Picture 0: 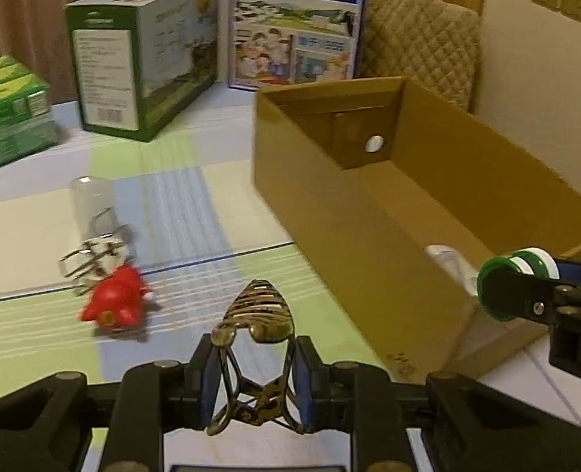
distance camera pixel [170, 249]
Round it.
46 cm
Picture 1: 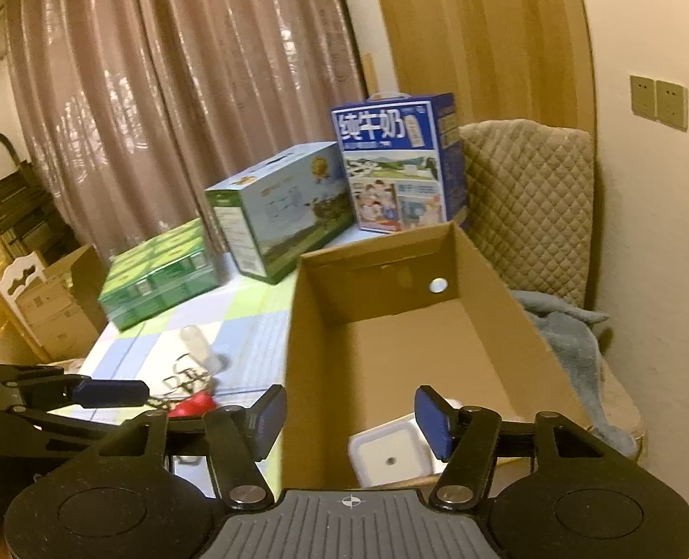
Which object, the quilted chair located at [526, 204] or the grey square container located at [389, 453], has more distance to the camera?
The quilted chair
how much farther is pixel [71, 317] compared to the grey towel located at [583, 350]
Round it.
47 cm
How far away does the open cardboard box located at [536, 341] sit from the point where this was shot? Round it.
26 cm
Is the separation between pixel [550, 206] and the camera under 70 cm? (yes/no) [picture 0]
Yes
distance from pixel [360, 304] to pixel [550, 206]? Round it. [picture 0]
22 cm
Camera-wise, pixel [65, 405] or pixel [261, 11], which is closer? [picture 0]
Pixel [65, 405]
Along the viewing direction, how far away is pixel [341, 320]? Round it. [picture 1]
53 cm
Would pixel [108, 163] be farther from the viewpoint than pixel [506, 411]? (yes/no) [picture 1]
Yes
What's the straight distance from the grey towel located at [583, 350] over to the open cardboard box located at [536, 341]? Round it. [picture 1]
51 cm
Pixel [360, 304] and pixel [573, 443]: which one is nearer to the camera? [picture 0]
Pixel [573, 443]
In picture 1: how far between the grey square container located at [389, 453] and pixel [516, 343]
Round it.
16 cm
